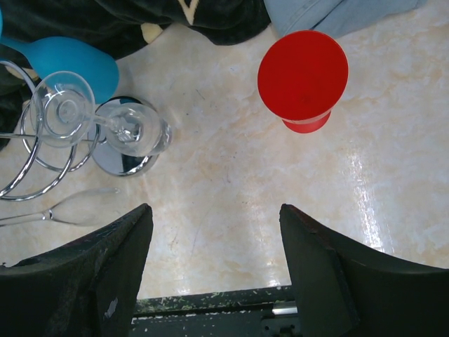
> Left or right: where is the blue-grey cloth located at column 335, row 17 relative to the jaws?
Right
